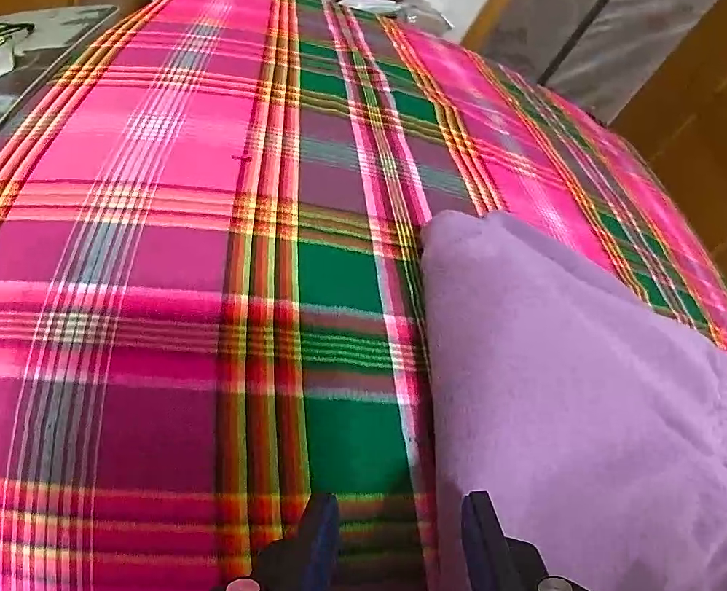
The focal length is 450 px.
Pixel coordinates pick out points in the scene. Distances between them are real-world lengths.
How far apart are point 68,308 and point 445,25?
1237 mm

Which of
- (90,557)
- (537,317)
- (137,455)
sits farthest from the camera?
(537,317)

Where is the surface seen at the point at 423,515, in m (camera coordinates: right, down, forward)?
(0.020, 0.076, 0.143)

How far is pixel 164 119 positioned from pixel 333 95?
13.2cm

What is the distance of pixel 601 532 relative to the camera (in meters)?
0.137

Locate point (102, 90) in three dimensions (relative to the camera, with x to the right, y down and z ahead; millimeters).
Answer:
(-171, -143, 238)

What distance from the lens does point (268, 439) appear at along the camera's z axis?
142 millimetres

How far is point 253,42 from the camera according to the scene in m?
0.346

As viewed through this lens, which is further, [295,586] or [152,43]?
[152,43]

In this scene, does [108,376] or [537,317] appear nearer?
[108,376]

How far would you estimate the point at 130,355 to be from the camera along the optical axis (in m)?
0.143

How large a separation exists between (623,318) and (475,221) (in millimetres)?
86

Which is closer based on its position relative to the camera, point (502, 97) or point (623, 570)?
point (623, 570)

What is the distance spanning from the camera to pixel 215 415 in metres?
0.141

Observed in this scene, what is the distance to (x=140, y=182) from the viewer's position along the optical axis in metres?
0.196

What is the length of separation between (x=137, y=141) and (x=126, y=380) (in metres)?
0.145

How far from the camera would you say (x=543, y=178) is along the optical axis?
14.51 inches

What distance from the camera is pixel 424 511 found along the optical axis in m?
0.143

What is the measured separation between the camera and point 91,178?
0.619 feet

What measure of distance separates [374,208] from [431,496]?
15.2 cm

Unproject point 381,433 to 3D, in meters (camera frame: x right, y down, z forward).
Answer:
(0.006, 0.050, 0.158)

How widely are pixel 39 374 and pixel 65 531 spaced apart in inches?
2.17

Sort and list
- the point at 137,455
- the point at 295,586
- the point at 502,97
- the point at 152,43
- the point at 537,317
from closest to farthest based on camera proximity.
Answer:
1. the point at 295,586
2. the point at 137,455
3. the point at 537,317
4. the point at 152,43
5. the point at 502,97
